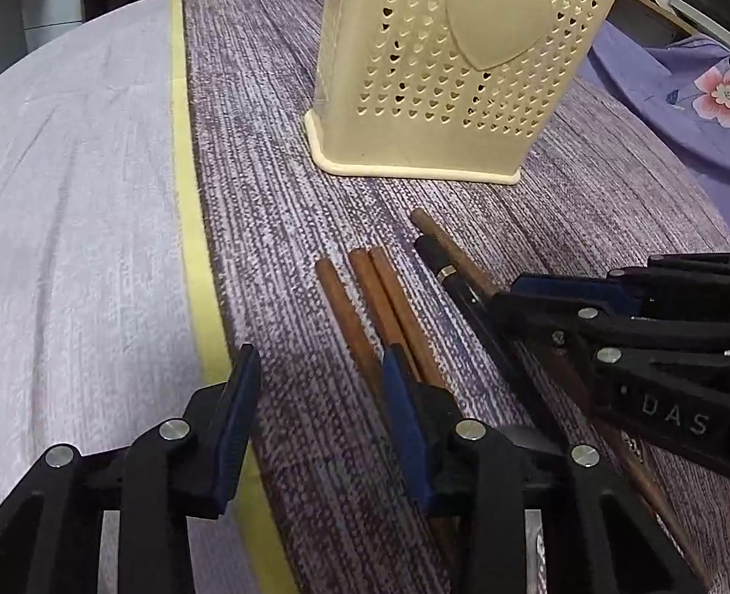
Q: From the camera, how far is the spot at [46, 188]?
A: About 0.146 m.
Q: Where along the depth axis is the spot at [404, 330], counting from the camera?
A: About 0.149 m.
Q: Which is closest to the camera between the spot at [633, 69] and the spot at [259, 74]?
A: The spot at [259, 74].
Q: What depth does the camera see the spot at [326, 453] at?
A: About 0.122 m.
